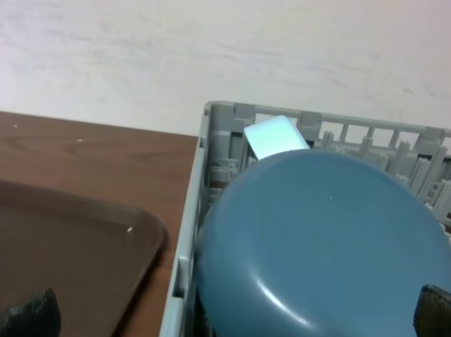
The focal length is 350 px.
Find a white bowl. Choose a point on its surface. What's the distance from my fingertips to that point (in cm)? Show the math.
Where the fingertips would meet: pixel (237, 318), depth ≈ 9.5 cm
White bowl: pixel (273, 136), depth ≈ 34.1 cm
Forward = object depth − fingertip depth = 34.1 − 9.5 = 24.6 cm
Right of the fingertips ≈ 3.4 cm
Down from the fingertips ≈ -8.8 cm
Straight-line distance = √(forward² + right² + down²) = √(24.6² + 3.4² + (-8.8)²) = 26.3 cm
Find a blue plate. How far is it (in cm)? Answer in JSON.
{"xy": [329, 266], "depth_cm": 20.8}
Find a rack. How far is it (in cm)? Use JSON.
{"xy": [220, 116], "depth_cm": 48.3}
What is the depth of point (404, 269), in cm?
22.1
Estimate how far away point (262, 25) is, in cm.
52.3
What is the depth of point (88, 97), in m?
0.584
